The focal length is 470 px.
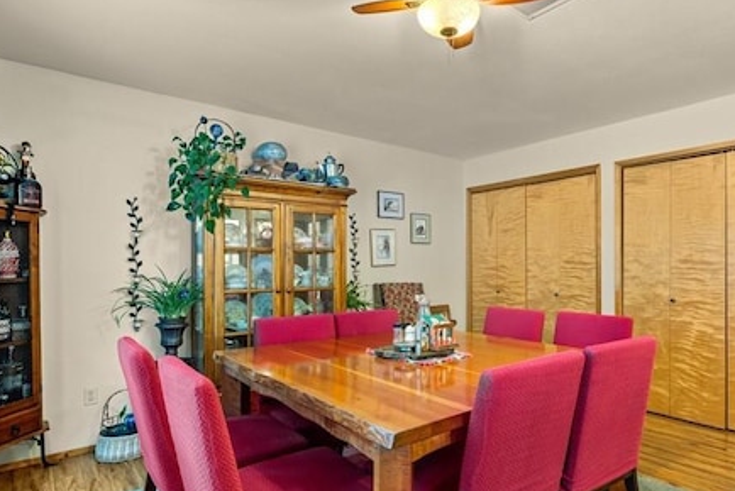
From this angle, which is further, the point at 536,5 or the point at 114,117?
the point at 114,117

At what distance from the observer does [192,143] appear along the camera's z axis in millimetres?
3288

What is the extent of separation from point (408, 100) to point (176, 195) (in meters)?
1.71

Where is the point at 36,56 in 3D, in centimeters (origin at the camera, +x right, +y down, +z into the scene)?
(-185, -106, 301)

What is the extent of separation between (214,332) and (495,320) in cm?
186

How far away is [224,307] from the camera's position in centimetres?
331

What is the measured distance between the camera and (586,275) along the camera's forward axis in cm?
396

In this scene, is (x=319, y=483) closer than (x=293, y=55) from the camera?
Yes

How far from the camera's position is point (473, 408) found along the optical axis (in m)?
1.28

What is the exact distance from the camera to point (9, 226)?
9.26 feet

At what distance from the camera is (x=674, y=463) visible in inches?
101

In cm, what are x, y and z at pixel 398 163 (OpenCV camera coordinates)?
(35, -82, 482)

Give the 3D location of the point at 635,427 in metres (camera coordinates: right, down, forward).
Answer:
(1.05, 0.71, 1.70)

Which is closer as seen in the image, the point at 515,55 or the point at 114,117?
the point at 515,55

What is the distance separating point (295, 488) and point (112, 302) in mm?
2328

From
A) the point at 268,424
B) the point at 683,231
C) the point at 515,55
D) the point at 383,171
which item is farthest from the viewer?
the point at 383,171

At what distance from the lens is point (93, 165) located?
3.31 metres

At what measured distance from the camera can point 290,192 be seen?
361cm

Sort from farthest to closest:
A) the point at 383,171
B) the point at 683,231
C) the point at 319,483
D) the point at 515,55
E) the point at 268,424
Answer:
1. the point at 383,171
2. the point at 683,231
3. the point at 515,55
4. the point at 268,424
5. the point at 319,483

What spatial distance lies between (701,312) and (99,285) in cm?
419

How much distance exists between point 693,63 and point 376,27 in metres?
1.88

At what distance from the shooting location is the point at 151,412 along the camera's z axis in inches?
63.4

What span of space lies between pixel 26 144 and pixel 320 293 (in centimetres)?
199
